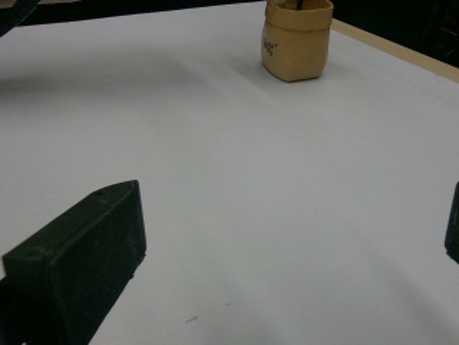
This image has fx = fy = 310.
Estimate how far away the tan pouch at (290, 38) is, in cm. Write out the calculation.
Physical size ~ 7.1 cm
Edge pixels: (263, 36), (328, 43)
Size in the image = sqrt((328 - 263)**2 + (43 - 36)**2) = 65 px
Distance = focal length * physical size / size in the image = 310 * 7.1 / 65 = 33.9 cm
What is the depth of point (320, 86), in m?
0.349
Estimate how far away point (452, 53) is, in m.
1.695
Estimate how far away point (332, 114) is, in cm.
30.5
